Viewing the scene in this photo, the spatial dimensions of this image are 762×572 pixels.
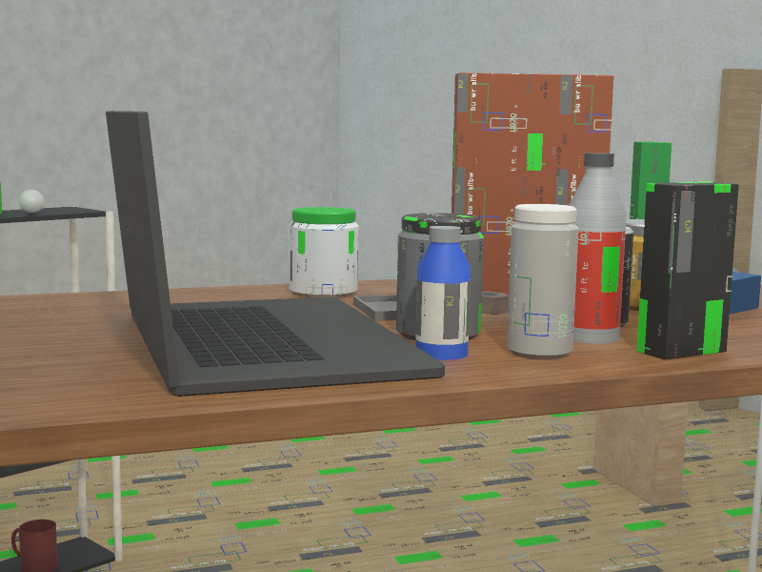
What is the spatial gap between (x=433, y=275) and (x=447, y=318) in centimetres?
4.4

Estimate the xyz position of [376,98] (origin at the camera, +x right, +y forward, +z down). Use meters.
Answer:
(-0.023, 5.415, -0.986)

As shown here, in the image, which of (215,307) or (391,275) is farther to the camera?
(391,275)

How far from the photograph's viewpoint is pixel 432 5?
5.080 metres

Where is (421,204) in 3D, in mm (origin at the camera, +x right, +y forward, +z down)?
(208, 5273, -418)

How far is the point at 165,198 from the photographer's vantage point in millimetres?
4887

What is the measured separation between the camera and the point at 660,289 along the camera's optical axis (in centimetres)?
99.3

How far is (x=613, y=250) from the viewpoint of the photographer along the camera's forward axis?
41.33 inches

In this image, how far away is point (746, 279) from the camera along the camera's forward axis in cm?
125.0

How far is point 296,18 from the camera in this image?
5323 mm

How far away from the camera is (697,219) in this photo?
0.986m

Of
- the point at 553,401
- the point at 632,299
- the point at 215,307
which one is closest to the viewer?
the point at 553,401

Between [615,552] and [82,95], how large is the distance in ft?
9.961

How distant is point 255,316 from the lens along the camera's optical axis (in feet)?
3.658

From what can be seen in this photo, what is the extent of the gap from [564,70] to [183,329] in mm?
3832

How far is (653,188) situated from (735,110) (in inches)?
126.14

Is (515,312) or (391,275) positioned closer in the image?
(515,312)

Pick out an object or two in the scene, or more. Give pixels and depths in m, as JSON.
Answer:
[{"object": "bottle", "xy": [443, 296], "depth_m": 0.969}, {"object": "box", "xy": [687, 269], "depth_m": 0.990}]
